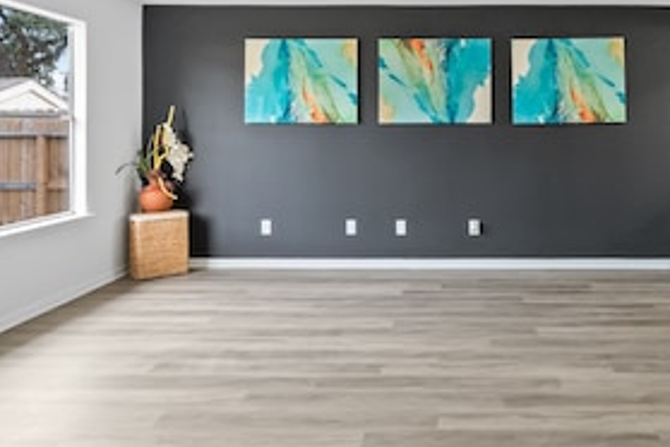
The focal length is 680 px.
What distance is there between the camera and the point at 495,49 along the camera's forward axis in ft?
19.1

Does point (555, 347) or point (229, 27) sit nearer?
point (555, 347)

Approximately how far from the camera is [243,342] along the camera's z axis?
4.30 metres

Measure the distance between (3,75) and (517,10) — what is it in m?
4.00

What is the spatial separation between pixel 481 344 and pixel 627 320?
1.10m

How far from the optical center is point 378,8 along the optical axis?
5.94 metres

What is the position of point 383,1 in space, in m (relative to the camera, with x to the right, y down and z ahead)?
(0.44, -2.00, 5.86)

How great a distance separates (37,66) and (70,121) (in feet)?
1.75

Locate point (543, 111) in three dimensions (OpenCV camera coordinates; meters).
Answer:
(1.88, -0.99, 5.77)

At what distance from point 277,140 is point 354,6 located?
4.61 ft

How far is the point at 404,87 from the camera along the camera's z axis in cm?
597

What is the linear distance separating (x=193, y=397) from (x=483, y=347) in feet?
5.22

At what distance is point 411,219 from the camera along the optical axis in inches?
243

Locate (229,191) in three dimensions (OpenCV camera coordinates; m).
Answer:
(-0.90, -0.33, 6.36)

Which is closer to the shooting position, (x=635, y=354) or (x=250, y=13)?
(x=635, y=354)

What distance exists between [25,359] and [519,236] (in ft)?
12.6

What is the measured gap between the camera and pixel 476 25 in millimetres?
5804

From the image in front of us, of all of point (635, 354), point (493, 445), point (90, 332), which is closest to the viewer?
point (493, 445)

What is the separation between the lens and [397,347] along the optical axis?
4073 mm

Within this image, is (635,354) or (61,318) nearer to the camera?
(635,354)

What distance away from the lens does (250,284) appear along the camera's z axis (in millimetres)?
5786

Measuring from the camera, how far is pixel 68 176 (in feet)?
18.3

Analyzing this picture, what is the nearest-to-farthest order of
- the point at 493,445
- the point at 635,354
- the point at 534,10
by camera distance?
the point at 493,445
the point at 635,354
the point at 534,10
